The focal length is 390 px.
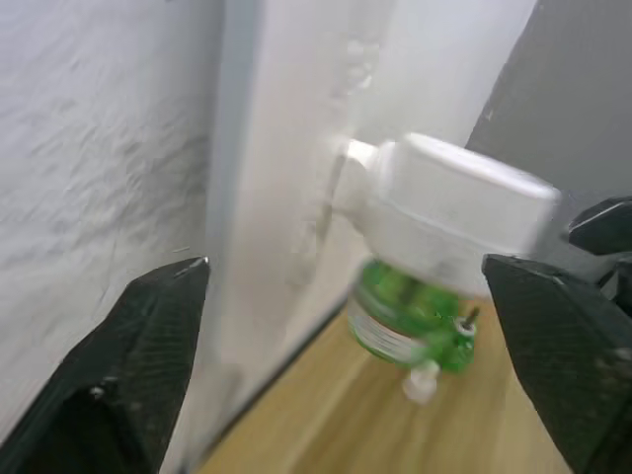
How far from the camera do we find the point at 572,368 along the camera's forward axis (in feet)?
0.221

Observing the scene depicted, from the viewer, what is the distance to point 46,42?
81 millimetres

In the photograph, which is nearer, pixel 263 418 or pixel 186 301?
pixel 186 301

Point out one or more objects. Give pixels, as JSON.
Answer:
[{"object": "heater", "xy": [448, 213]}]

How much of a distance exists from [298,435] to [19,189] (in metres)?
0.281

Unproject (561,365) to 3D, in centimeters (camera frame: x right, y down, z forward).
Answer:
(4.5, 2.4, 7.0)

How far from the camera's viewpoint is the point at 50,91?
86 millimetres

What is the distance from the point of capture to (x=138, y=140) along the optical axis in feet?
0.356

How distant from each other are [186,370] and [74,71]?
0.230 ft

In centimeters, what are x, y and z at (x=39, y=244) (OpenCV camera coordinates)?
(-7.0, 0.3, 10.0)

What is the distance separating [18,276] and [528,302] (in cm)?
12.1

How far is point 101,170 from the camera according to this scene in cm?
10.4

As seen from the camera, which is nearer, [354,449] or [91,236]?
[91,236]

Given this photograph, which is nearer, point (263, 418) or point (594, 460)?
point (594, 460)

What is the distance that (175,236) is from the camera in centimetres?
13.3

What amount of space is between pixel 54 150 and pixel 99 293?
0.049m

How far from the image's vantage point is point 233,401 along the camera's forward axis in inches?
11.31

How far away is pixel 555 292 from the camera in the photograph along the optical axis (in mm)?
74
